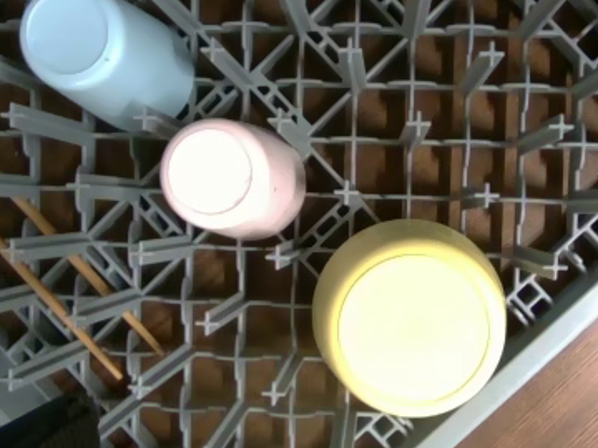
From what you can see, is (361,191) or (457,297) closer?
(457,297)

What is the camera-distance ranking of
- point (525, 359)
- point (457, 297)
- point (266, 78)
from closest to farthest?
point (457, 297) → point (525, 359) → point (266, 78)

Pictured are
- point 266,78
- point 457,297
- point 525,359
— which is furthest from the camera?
point 266,78

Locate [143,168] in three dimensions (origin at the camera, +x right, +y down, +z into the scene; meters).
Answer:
(-0.108, -0.039, 0.392)

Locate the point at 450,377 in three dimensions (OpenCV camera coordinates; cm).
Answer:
(8.3, 8.3, 28.5)

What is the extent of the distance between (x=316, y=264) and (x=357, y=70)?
0.132m

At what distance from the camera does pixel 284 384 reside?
0.371m

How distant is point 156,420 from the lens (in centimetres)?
39.5

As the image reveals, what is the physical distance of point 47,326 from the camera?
0.399 meters

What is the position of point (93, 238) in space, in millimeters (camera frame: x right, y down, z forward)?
(-141, 10, 390)

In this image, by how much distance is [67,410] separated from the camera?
3.54 inches

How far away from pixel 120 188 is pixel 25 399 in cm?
15.7

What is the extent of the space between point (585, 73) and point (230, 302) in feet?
0.929

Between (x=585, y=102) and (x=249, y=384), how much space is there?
1.002 feet

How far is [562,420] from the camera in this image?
36.6cm

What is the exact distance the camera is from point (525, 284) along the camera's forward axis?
35.1 cm

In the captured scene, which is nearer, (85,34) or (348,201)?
(85,34)

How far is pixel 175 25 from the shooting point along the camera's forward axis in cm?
38.4

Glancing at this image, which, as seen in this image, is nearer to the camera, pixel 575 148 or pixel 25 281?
pixel 575 148

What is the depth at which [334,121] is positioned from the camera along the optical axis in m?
0.373

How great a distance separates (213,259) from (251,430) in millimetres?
125

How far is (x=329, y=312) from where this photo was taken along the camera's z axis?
297mm

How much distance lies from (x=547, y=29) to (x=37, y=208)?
14.80 inches
